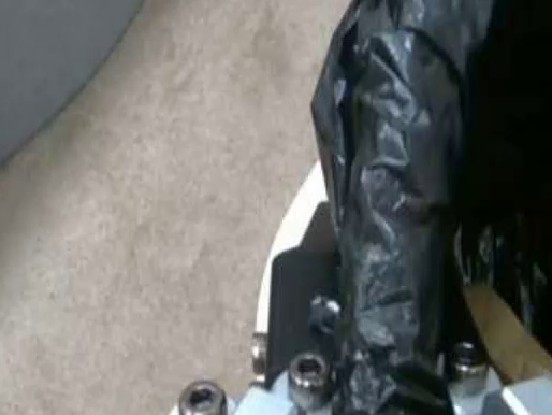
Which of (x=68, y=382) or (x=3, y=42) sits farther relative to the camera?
(x=3, y=42)

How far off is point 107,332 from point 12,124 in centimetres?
23.5

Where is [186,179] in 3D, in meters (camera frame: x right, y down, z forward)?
(-0.094, -0.022, 0.554)

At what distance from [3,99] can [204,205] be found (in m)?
0.238

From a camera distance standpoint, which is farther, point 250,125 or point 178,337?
point 250,125

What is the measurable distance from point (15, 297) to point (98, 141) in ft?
0.521

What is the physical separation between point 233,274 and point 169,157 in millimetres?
140

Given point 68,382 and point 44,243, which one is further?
point 44,243

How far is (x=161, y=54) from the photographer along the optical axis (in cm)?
65.2

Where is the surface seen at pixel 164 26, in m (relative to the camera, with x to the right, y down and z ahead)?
(-0.140, -0.171, 0.675)

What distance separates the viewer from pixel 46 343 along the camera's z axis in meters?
0.484

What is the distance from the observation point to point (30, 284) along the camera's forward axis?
1.698 feet

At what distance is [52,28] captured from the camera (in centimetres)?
58.2

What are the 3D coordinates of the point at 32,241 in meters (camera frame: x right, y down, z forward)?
(-0.252, 0.027, 0.544)

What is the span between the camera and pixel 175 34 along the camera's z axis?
664mm

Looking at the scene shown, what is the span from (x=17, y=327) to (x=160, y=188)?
17.0 cm

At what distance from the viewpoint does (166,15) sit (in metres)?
0.684

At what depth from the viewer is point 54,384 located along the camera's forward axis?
0.462 meters

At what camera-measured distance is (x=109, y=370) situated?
0.462 metres

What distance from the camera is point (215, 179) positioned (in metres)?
0.549

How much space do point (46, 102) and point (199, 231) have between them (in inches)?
9.36
